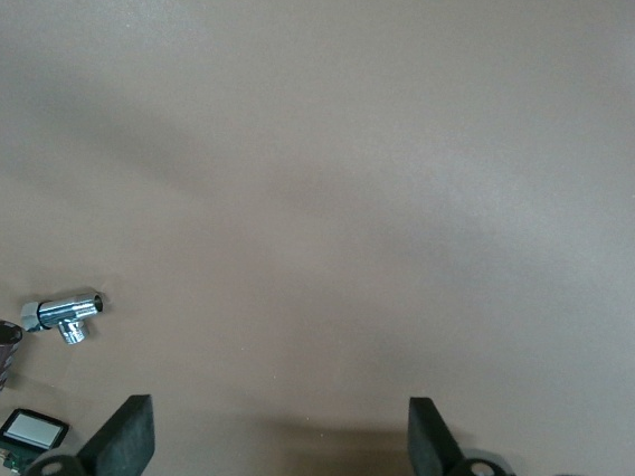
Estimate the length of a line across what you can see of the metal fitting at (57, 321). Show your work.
Real size ≈ 5.1 cm
Opposite edges: (24, 327), (90, 316)
Size in the image = √((90 − 24)² + (327 − 316)²) = 67 px
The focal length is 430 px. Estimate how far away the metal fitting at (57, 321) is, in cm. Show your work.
Distance from the camera = focal length × real size ÷ size in the image = 430 × 5.1 ÷ 67 = 32.7 cm
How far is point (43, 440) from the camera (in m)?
0.381
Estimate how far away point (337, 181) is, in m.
0.344
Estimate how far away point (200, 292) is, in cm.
36.8
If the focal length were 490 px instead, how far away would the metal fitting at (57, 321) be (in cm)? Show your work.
Distance from the camera = focal length × real size ÷ size in the image = 490 × 5.1 ÷ 67 = 37.3 cm
